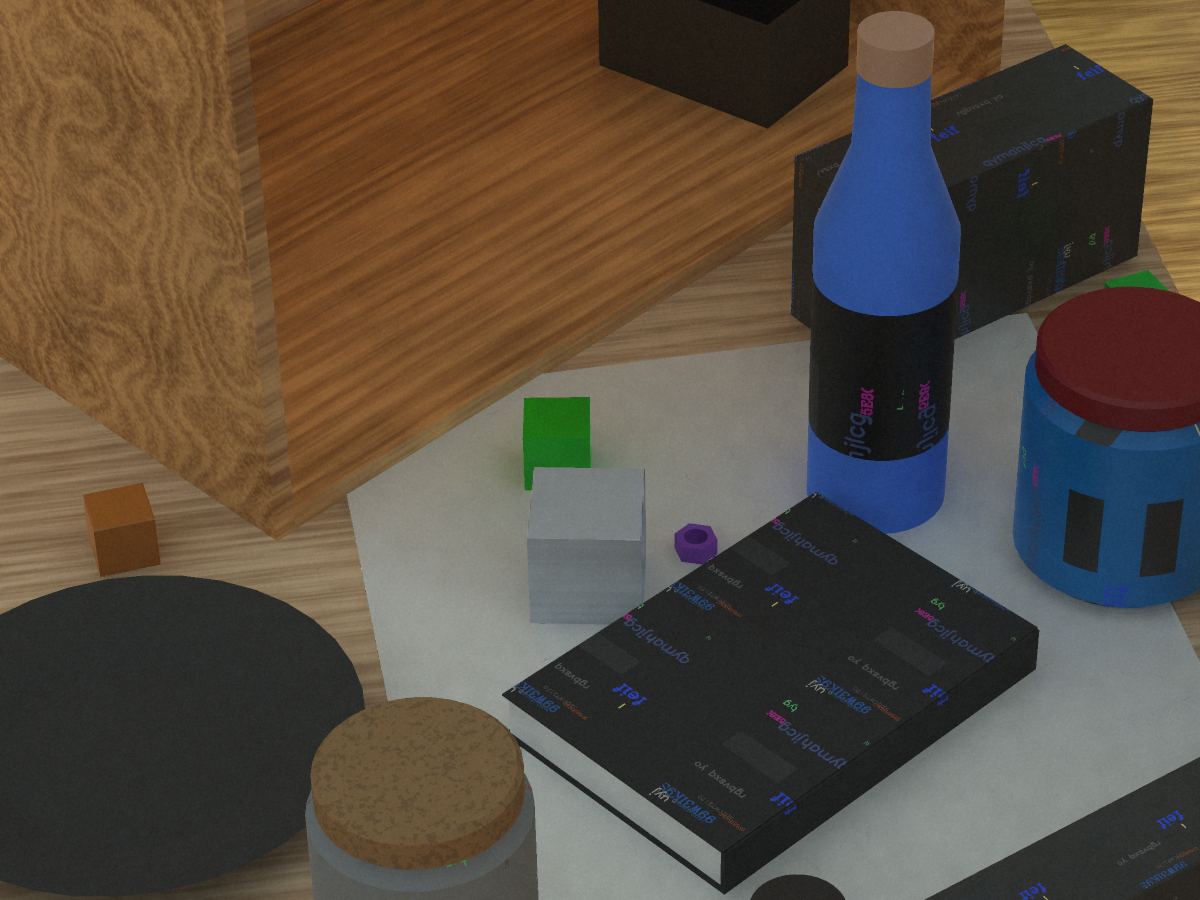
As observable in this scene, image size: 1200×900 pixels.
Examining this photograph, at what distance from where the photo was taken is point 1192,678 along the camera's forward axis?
132.5 centimetres

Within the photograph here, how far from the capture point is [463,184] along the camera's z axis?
160.1 cm

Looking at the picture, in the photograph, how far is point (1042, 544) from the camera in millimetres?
1355

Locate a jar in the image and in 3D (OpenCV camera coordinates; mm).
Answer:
(421, 807), at (-58, 117, 1070)

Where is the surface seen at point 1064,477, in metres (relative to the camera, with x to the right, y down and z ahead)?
(0.188, 0.011, 1.325)

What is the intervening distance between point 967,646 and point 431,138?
46.2 centimetres

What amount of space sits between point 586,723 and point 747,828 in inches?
3.33

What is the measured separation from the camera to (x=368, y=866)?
3.514 feet

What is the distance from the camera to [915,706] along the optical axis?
1.283 metres

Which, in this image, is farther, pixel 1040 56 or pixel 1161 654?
pixel 1040 56

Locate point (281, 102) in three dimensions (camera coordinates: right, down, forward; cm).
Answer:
(-16.2, -17.6, 166.3)

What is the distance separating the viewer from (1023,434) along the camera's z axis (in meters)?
1.347

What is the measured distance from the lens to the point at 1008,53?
1708 millimetres

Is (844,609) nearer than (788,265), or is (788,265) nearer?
(844,609)

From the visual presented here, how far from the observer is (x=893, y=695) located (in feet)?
4.226

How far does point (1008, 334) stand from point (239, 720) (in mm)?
420

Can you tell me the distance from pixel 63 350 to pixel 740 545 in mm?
327
